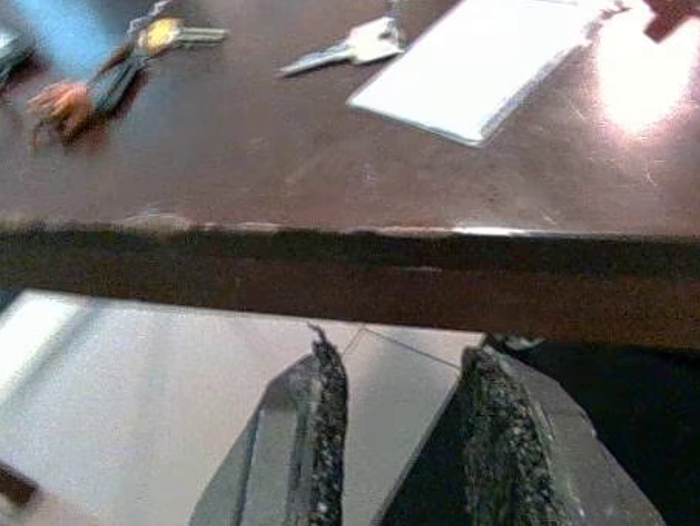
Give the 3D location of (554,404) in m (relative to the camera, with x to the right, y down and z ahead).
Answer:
(0.030, 0.021, 0.087)

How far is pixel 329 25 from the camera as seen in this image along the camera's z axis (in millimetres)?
251

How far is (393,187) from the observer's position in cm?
17.6

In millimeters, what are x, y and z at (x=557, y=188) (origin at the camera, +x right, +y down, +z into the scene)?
(54, -19, 160)

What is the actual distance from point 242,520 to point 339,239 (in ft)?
0.371

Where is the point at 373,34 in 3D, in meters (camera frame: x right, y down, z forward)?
(0.009, -0.087, 0.235)

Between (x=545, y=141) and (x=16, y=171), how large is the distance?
0.201 metres

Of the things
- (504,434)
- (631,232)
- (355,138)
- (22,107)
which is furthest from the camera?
(22,107)

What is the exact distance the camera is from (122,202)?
208mm

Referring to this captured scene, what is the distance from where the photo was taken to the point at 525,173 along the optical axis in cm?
16.6

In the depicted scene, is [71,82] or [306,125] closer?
[306,125]

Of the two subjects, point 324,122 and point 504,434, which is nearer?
point 504,434

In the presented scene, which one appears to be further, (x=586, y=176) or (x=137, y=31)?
(x=137, y=31)

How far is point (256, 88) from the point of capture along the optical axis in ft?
0.761

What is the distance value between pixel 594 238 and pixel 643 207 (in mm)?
14

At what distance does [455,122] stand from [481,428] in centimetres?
11.6

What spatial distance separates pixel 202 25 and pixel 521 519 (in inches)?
10.63

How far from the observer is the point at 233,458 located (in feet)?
0.258

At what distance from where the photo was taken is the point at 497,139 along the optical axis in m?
0.177

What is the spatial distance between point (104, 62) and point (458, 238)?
20.6 centimetres

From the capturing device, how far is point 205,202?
0.195 meters

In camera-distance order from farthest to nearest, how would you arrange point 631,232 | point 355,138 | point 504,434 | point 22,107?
point 22,107
point 355,138
point 631,232
point 504,434

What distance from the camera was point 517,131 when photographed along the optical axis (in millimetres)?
177
